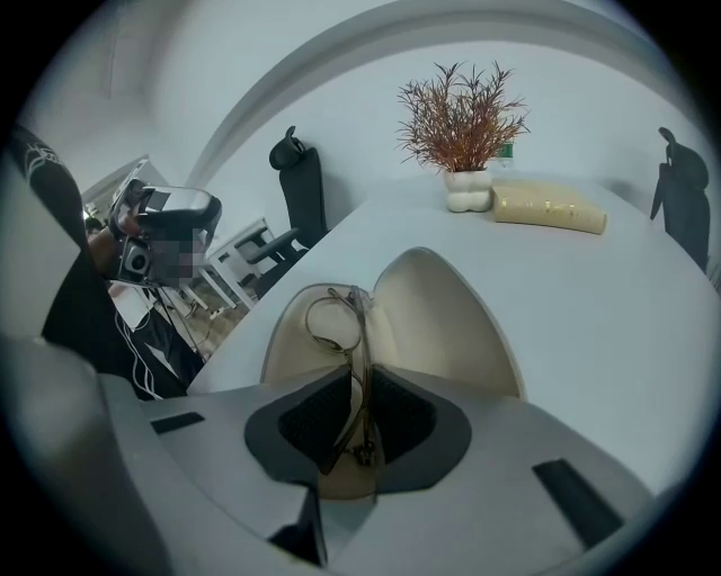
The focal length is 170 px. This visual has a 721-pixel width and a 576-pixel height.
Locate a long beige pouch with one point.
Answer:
(548, 208)

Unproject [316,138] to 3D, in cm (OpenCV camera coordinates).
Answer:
(-23.7, -78.9, 74.1)

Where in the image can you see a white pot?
(469,192)

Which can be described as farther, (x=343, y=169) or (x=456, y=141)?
(x=343, y=169)

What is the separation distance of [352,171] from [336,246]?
728mm

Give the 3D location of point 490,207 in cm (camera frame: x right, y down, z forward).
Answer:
(25.5, -15.1, 26.8)

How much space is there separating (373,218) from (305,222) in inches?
26.50

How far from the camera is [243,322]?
0.755 feet

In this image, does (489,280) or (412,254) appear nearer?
(412,254)

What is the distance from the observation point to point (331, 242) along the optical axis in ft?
1.174

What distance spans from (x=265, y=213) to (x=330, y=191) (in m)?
0.717

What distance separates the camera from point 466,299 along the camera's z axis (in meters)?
0.091

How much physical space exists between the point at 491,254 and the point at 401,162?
0.750 m

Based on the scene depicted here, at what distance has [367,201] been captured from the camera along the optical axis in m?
0.549

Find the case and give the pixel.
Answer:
(451, 325)

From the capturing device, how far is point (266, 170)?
98.4 centimetres

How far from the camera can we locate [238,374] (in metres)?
0.157

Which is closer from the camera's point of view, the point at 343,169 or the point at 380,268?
the point at 380,268

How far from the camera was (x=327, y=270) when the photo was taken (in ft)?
0.892

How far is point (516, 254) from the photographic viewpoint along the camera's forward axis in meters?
0.174
